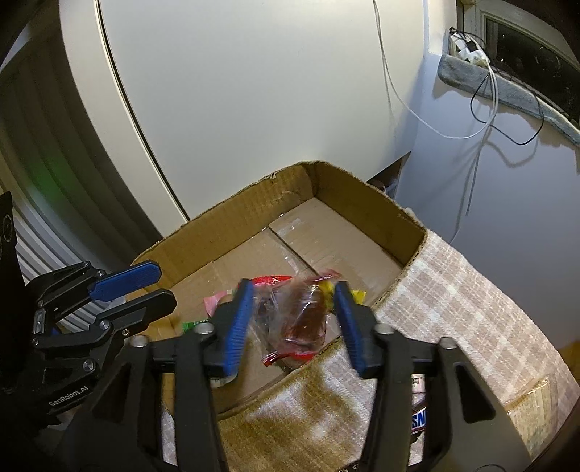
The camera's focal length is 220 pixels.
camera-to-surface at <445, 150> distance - 48.5 centimetres.
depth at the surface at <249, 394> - 15.2 centimetres.
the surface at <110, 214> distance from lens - 29.4 centimetres.
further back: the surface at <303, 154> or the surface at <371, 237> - The surface at <303, 154>.
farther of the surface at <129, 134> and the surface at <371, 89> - The surface at <371, 89>.
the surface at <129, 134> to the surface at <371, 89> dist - 39.0 centimetres.
